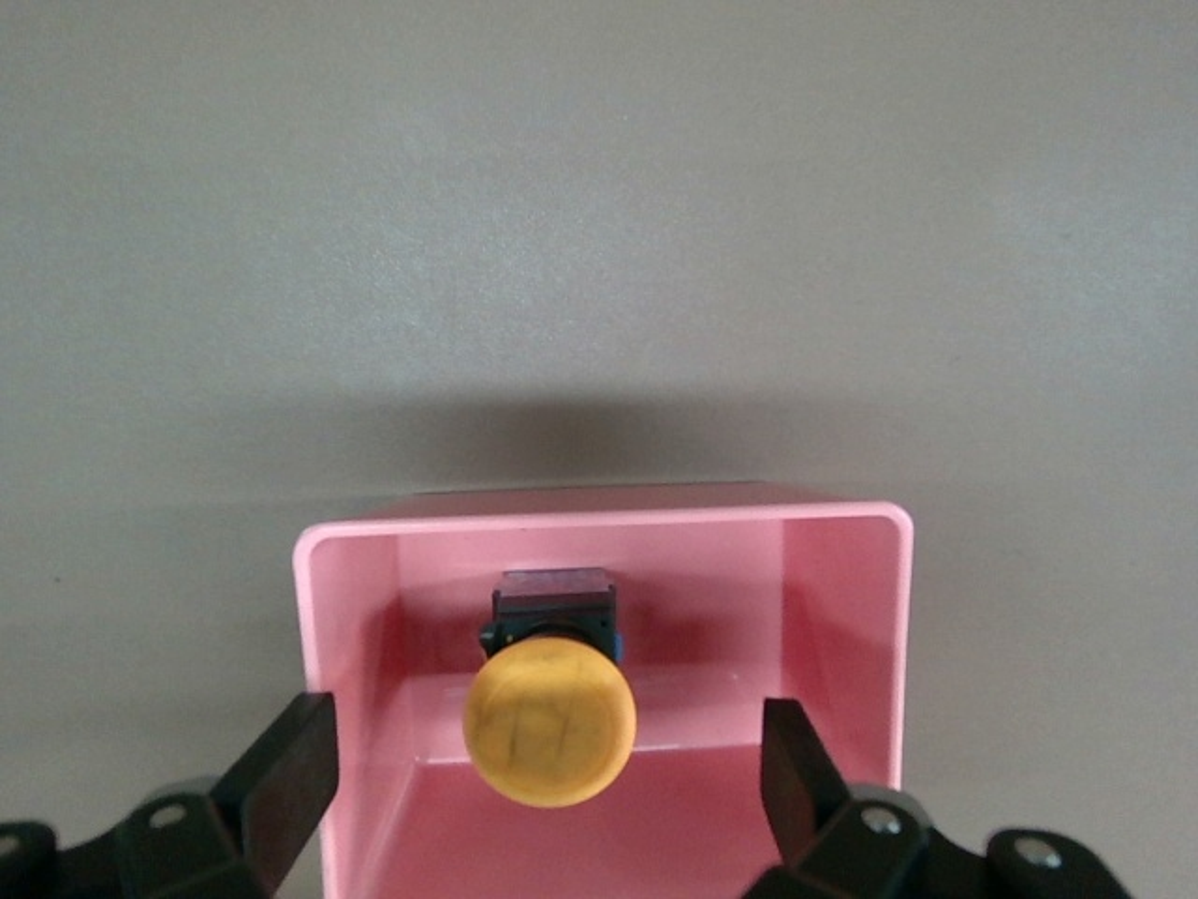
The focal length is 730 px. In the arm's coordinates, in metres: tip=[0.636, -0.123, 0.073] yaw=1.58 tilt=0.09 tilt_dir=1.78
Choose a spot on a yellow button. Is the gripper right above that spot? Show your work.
Yellow button: at (551, 710)
Where the gripper would land: (556, 716)
Gap right in the image: about -0.001 m
Gap up in the image: about 0.005 m
Image right, in the arm's axes = (cos(yaw), sin(yaw)) = (cos(1.58), sin(1.58)) = (-0.009, 1.000)
Image up, in the arm's axes = (-sin(yaw), cos(yaw)) = (-1.000, -0.009)
Move = gap right * image right + gap up * image up = -0.001 * (-0.009, 1.000) + 0.005 * (-1.000, -0.009) = (-0.005, -0.001) m
Target = tip + move = (0.636, -0.123) + (-0.005, -0.001) = (0.631, -0.124) m
Distance to move = sqrt((-0.005)^2 + (-0.001)^2) = 0.005 m
Lined up (within 0.02 m)? 0.005 < 0.02, so yes
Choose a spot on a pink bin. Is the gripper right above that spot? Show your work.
Pink bin: at (762, 590)
Where the gripper would land: (556, 716)
Gap right in the image: about 0.073 m
Gap up in the image: about 0.003 m
Image right, in the arm's axes = (cos(yaw), sin(yaw)) = (cos(1.58), sin(1.58)) = (-0.009, 1.000)
Image up, in the arm's axes = (-sin(yaw), cos(yaw)) = (-1.000, -0.009)
Move = gap right * image right + gap up * image up = 0.073 * (-0.009, 1.000) + 0.003 * (-1.000, -0.009) = (-0.004, 0.073) m
Target = tip + move = (0.636, -0.123) + (-0.004, 0.073) = (0.632, -0.050) m
Distance to move = sqrt((-0.004)^2 + 0.073^2) = 0.073 m
Lined up (within 0.02 m)? 0.073 >= 0.02, so no
